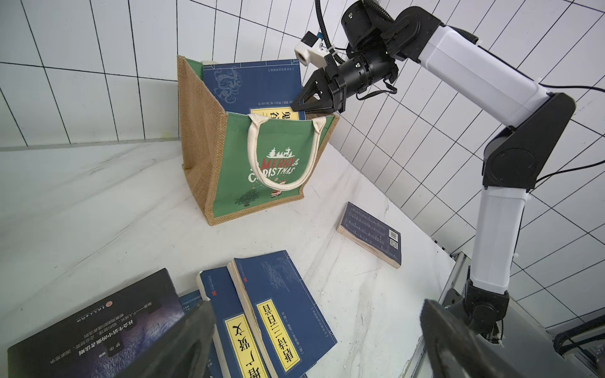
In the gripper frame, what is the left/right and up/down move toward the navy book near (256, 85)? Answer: 107 millimetres to the left; 73 millimetres up
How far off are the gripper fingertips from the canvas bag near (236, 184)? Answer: Approx. 345 millimetres
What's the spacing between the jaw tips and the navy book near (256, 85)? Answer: Approx. 400 millimetres
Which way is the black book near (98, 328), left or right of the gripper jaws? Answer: Left
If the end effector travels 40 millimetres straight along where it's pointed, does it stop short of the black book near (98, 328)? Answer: Yes
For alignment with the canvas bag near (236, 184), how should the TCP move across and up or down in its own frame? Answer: 145 millimetres to the left; 84 millimetres down
